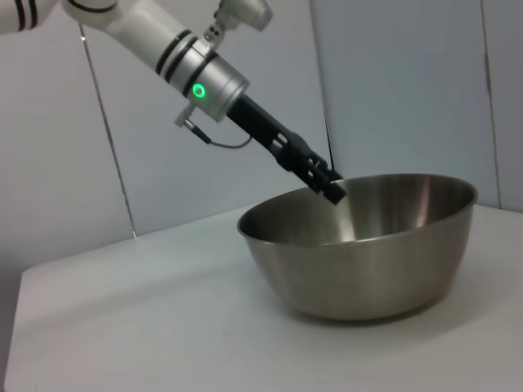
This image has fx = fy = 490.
I need the width of the bowl at (378, 255). (Unit: centimetres) Leave out the unit.
=> 18.8
